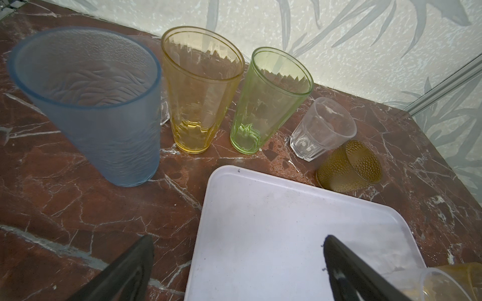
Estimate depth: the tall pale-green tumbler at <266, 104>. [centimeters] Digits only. 20.1
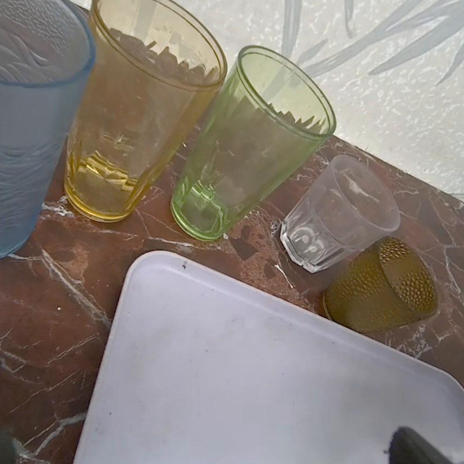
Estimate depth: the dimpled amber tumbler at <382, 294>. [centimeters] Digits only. 31.4
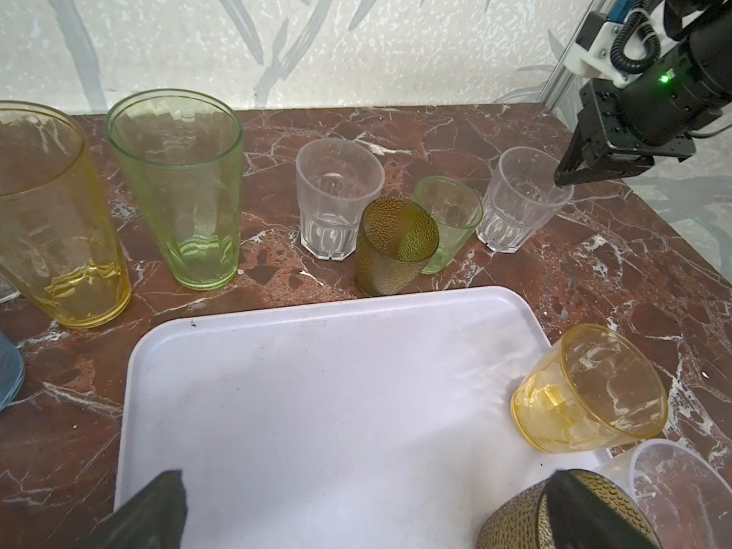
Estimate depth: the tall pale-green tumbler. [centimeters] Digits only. 23.5
